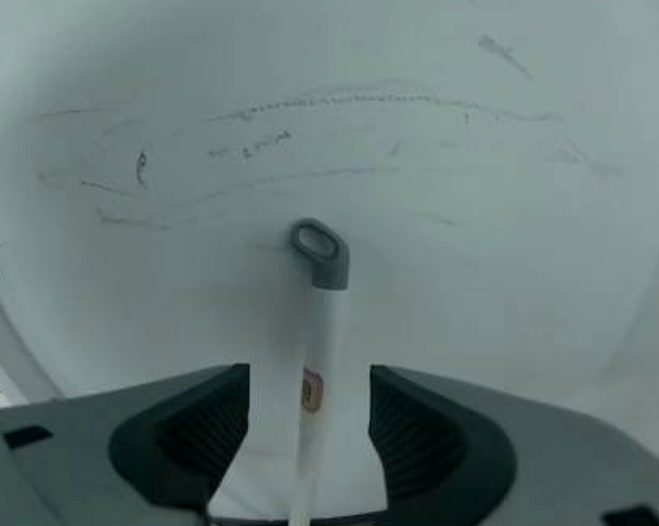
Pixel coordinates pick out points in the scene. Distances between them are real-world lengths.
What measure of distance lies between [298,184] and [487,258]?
0.469 ft

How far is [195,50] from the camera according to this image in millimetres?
92

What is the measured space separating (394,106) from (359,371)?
0.191 metres

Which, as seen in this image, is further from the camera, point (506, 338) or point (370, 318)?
point (506, 338)

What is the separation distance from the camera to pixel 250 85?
0.344 ft

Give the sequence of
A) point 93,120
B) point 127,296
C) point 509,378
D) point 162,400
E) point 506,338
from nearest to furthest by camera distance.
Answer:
point 162,400
point 93,120
point 127,296
point 506,338
point 509,378

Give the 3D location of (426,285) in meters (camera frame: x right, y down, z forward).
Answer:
(0.068, 0.016, 0.166)

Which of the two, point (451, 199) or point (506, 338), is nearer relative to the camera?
point (451, 199)

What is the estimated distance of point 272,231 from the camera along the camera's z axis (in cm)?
13.9

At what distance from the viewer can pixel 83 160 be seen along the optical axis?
0.104 m

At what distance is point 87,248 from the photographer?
0.420 ft

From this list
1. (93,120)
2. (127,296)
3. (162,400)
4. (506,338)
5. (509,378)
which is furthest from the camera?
(509,378)

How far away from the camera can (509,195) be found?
0.146 metres

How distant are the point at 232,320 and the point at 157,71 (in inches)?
6.62

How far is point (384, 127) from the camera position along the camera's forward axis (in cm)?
12.2

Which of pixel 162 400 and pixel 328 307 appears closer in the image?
pixel 162 400

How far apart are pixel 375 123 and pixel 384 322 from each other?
132 millimetres

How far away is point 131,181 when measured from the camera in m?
0.116

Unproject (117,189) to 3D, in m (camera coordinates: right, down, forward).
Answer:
(-0.134, -0.046, 0.116)

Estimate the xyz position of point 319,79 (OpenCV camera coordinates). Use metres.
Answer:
(-0.004, -0.097, 0.108)

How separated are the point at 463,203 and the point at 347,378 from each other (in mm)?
158

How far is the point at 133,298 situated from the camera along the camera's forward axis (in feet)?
0.485

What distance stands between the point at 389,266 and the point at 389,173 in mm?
59
